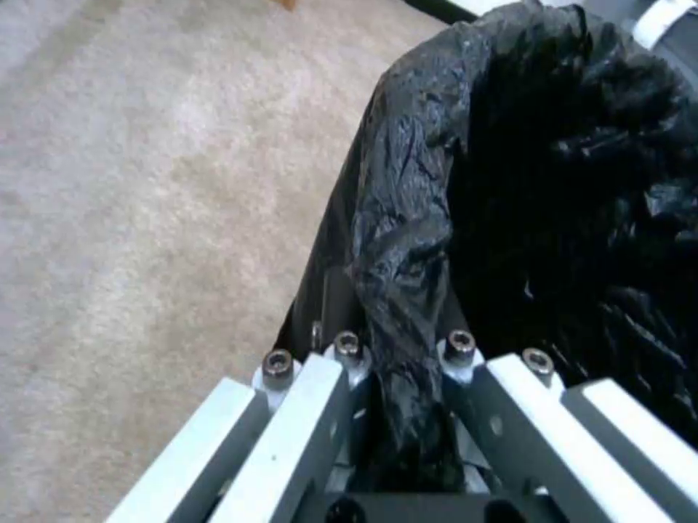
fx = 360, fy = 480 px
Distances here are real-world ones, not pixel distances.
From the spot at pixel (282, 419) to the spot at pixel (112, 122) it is 531 millimetres.
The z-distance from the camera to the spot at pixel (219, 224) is 448 millimetres.
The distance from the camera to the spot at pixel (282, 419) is 68 millimetres.
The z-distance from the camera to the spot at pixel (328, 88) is 693 millimetres.
